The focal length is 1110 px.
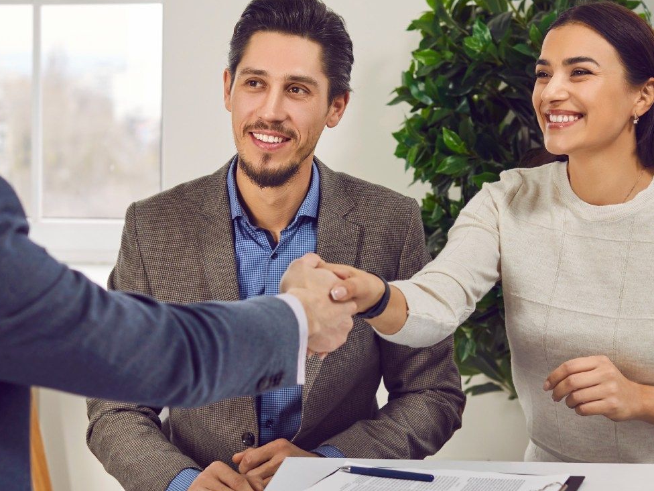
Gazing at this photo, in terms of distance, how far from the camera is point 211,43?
314cm

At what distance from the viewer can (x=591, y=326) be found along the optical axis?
200 centimetres

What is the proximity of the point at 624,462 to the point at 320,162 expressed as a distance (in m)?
0.80

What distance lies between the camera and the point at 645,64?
6.74ft

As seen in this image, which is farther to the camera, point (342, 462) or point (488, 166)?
point (488, 166)

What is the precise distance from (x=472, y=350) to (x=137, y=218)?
0.92 metres

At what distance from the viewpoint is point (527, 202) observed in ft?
7.04

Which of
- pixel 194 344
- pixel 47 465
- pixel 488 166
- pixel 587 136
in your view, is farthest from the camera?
pixel 47 465

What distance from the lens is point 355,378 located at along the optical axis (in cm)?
207

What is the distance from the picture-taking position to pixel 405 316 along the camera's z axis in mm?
1893

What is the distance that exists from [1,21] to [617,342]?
2.25m

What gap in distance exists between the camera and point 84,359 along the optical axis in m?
1.15

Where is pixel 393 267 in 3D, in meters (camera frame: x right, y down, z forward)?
(0.13, 0.04, 2.13)

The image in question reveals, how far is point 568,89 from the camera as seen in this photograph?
2.05 m

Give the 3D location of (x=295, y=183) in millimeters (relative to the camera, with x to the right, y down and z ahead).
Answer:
(-59, -119, 2124)

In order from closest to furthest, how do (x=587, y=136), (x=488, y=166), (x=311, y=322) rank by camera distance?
(x=311, y=322)
(x=587, y=136)
(x=488, y=166)

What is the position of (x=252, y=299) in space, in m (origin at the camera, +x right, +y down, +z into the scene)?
(-0.10, 0.07, 1.44)

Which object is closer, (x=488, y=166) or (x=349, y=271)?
(x=349, y=271)

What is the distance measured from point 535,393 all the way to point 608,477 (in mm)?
497

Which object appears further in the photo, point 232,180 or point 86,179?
point 86,179

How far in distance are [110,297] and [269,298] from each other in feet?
0.98

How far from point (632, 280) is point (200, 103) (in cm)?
154

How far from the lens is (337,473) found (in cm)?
161
